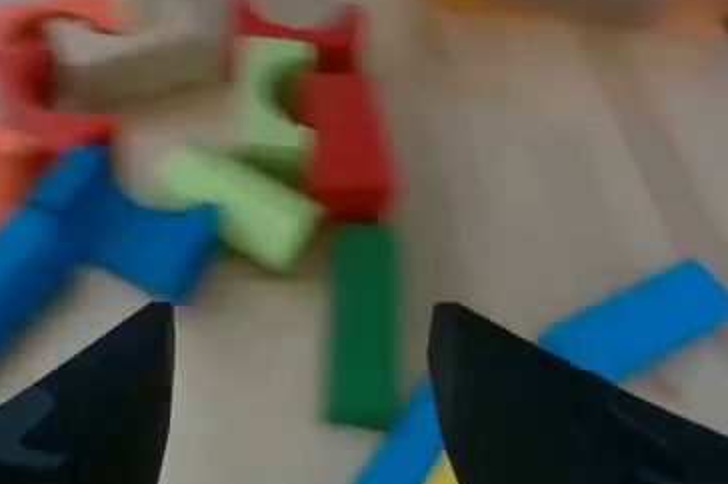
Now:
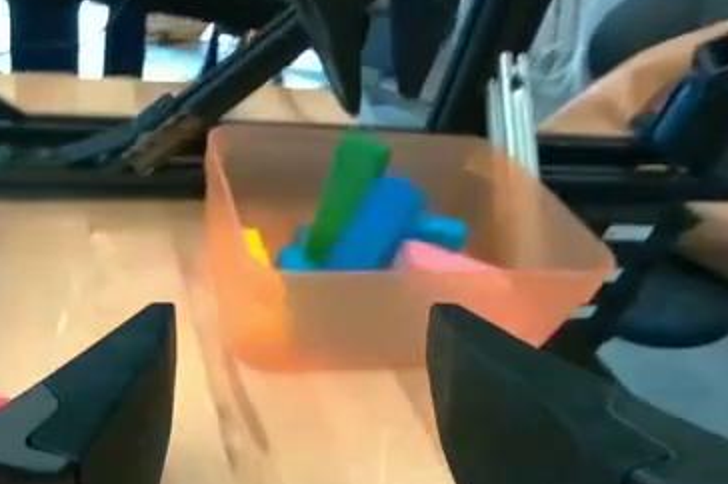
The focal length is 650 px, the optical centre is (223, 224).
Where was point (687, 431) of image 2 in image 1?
on the gripper
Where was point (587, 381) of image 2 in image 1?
on the gripper
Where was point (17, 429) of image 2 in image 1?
on the gripper
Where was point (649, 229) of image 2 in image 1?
out of view
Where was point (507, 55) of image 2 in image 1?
out of view
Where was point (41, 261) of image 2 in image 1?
out of view
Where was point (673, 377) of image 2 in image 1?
out of view
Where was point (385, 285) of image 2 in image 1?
out of view
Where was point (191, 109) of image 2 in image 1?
out of view
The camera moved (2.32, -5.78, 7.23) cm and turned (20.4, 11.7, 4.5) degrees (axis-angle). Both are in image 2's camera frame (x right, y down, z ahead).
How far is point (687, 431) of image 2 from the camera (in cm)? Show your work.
Match in image 1: it moves with the camera, so can't triangulate
Depth ≈ 6.3 cm
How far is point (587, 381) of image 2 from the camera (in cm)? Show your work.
Match in image 1: it moves with the camera, so can't triangulate
Depth ≈ 7.5 cm
